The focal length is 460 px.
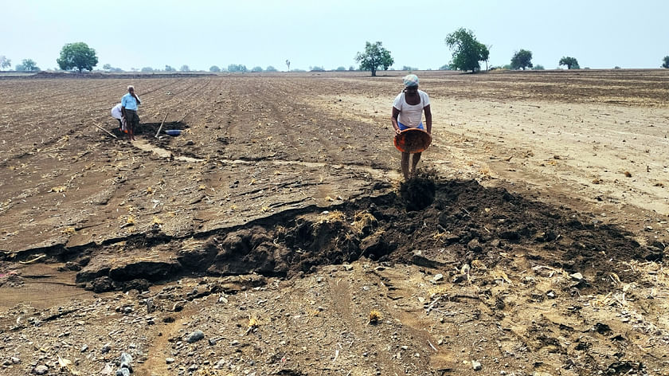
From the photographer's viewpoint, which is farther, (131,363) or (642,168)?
(642,168)

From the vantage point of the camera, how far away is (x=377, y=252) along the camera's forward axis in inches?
214

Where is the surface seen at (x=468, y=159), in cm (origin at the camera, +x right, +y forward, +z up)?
(267, 922, 56)

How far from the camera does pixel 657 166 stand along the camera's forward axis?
8.31 meters

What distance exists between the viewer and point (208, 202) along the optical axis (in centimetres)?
690

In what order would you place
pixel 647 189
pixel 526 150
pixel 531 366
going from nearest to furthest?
pixel 531 366 → pixel 647 189 → pixel 526 150

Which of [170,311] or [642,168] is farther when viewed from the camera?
[642,168]

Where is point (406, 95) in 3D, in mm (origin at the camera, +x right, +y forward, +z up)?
(1092, 7016, 1406)

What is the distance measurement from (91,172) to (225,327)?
6.64 metres

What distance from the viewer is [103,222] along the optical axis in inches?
249

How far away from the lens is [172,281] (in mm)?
5027

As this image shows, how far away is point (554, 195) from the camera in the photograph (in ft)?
22.2

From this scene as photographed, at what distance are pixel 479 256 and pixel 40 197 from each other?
6992 millimetres

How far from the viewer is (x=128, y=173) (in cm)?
901

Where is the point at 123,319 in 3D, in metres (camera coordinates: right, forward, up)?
(-1.94, 4.26, -1.21)

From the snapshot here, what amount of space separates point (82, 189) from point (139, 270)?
3.78 metres

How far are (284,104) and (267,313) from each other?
748 inches

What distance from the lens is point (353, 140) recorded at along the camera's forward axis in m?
11.6

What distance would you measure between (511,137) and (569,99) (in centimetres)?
1218

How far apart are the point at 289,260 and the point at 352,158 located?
170 inches

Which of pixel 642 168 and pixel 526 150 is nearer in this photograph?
pixel 642 168

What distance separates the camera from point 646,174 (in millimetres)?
7773

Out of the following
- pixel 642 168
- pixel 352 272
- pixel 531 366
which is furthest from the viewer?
pixel 642 168
